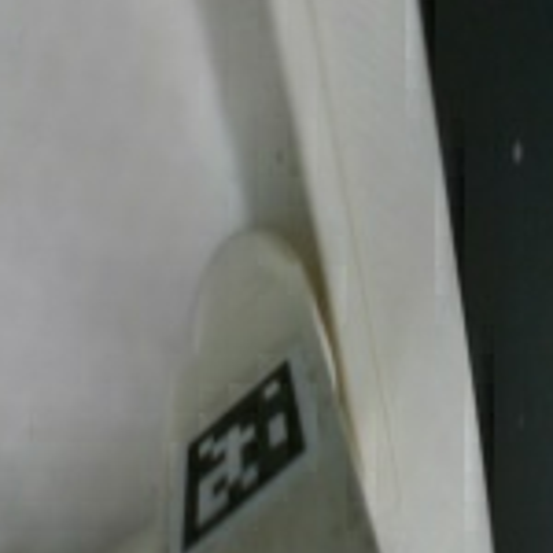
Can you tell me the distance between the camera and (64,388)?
15.0 cm

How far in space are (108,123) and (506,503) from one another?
12.9 centimetres

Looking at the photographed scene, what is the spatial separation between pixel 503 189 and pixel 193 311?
8.4cm

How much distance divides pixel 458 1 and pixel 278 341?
7.5cm

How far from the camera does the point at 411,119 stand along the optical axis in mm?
122

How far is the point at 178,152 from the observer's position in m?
0.143

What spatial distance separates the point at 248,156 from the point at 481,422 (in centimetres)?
8.1

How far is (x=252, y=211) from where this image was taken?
0.148m

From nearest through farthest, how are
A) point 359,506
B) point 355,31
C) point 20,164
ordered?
point 359,506 → point 355,31 → point 20,164

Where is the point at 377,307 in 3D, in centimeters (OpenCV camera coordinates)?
(2.2, 0.4, 12.8)

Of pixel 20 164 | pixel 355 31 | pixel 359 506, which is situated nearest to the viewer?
pixel 359 506

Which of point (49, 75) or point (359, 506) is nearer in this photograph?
point (359, 506)

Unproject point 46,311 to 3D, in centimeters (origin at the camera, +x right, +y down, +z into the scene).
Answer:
(-5.8, 0.5, 14.6)

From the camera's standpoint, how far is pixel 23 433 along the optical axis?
0.151 metres

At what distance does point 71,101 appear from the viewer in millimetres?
139

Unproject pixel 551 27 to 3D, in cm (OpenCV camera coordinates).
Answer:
(7.0, -3.6, 15.2)

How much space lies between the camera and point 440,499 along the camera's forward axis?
0.454 ft

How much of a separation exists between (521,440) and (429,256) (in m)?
0.066

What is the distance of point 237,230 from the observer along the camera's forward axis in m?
0.148

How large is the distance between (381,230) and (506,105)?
0.051m

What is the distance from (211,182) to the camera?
0.146 meters

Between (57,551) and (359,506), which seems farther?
(57,551)
